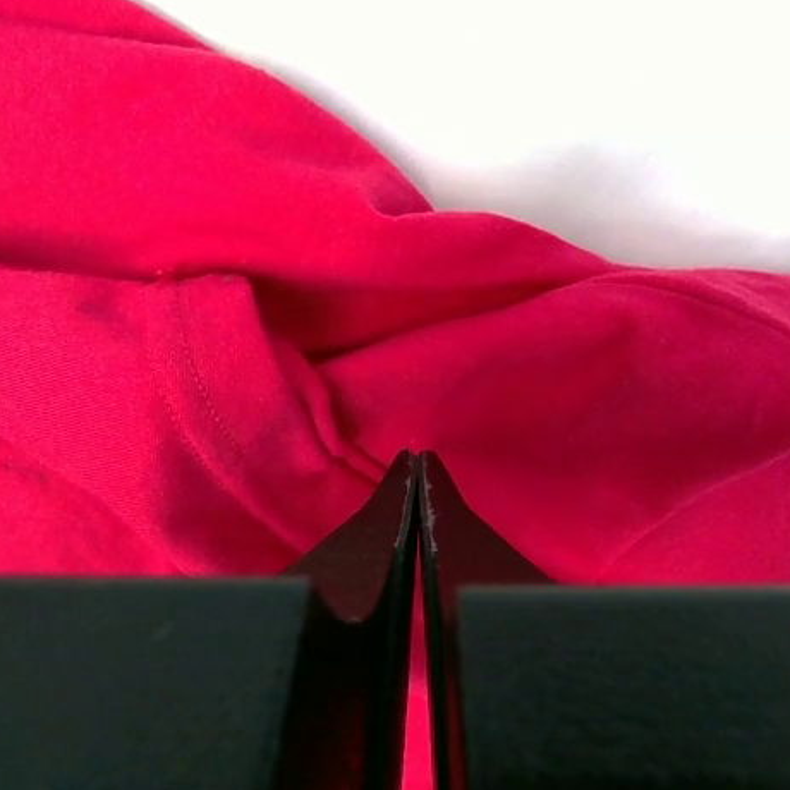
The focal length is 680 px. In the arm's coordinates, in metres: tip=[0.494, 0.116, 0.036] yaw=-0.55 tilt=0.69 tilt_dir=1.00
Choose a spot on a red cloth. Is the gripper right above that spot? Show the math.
Red cloth: pixel (174, 309)
Going straight down, the gripper lands at: (413, 448)
Offset right in the image: about -0.051 m
Offset up in the image: about 0.035 m
Image right, in the arm's axes = (cos(yaw), sin(yaw)) = (cos(-0.55), sin(-0.55)) = (0.853, -0.523)
Image up, in the arm's axes = (-sin(yaw), cos(yaw)) = (0.523, 0.853)
Move = offset right * image right + offset up * image up = -0.051 * (0.853, -0.523) + 0.035 * (0.523, 0.853) = (-0.025, 0.057) m
Goal = tip + move = (0.494, 0.116) + (-0.025, 0.057) = (0.469, 0.173) m
Length of the move = sqrt((-0.025)^2 + 0.057^2) = 0.062 m
Lined up (within 0.02 m)? 0.062 >= 0.02, so no
